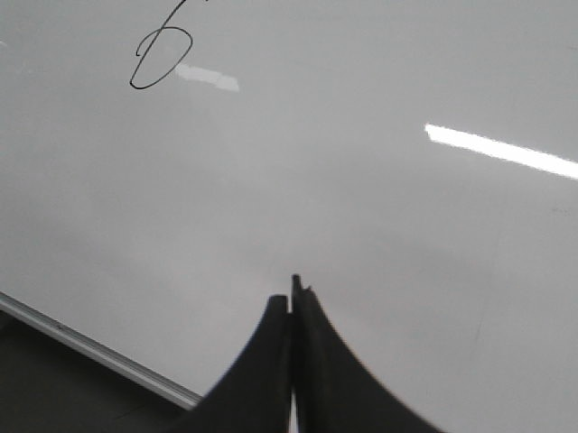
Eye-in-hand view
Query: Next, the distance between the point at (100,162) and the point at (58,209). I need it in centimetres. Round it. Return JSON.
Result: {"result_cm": 7}
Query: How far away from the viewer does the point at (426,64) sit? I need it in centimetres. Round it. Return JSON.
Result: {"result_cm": 32}
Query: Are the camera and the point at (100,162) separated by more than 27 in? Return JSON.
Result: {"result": false}
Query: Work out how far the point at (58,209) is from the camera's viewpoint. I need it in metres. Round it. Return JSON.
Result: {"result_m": 0.44}
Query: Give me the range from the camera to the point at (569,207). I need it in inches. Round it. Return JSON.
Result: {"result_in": 11}
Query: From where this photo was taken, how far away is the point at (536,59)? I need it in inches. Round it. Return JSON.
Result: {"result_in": 12}
